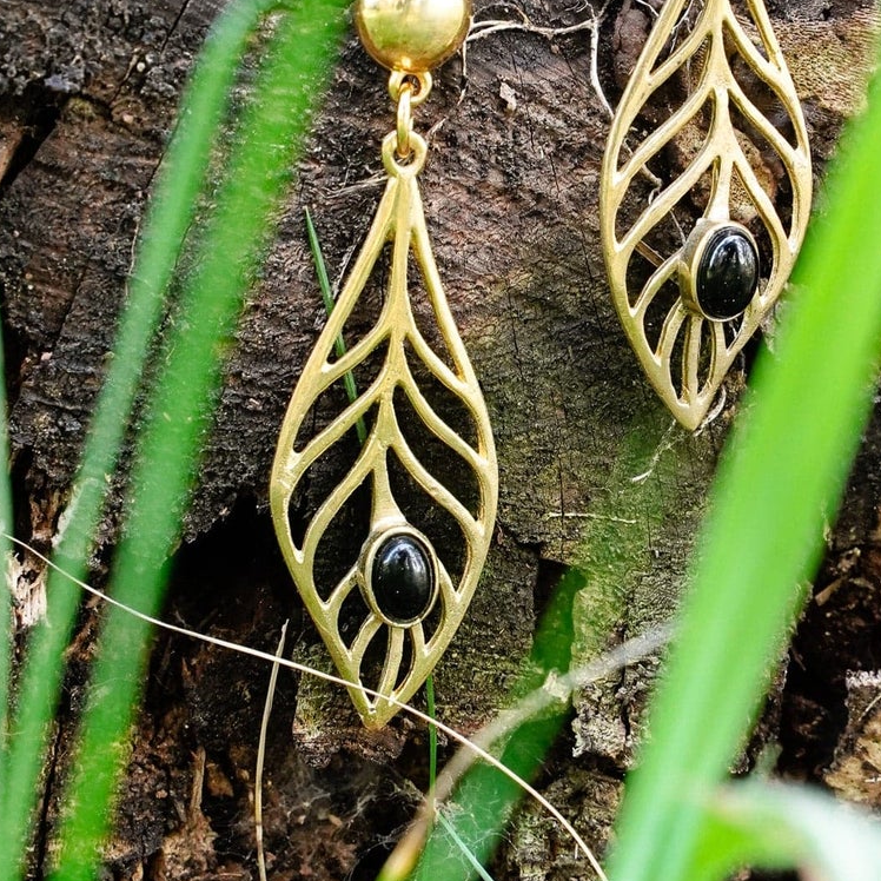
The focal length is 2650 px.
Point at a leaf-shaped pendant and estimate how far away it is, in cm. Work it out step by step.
Position in the image: (389, 462)
Edge pixels: (378, 722), (393, 140)
Size in the image = sqrt((393 - 378)^2 + (722 - 140)^2) = 582 px
True size ≈ 3.9 cm
Distance = focal length * true size / size in the image = 2650 * 3.9 / 582 = 17.8 cm
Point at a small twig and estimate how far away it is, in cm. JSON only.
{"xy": [259, 796], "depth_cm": 17.5}
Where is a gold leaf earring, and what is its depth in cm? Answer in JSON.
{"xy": [710, 94], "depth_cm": 18.4}
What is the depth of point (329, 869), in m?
0.178
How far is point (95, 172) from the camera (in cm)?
16.7
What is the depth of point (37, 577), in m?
0.168
